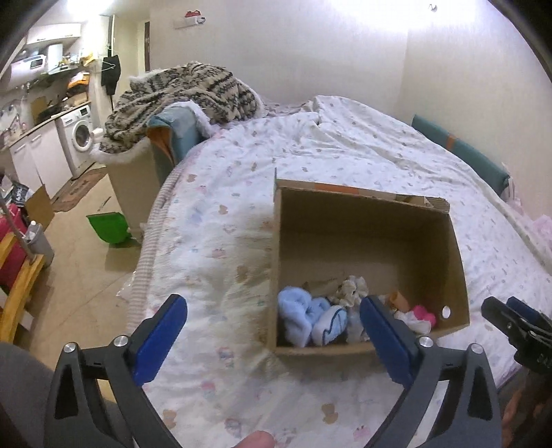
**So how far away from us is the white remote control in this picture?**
Not found.

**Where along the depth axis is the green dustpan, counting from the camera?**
34 in.

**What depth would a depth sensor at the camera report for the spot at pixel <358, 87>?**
52 in.

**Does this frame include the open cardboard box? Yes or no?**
Yes.

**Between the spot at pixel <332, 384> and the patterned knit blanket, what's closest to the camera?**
The spot at pixel <332, 384>.

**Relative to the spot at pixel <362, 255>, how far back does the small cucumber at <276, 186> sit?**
Small cucumber not visible.

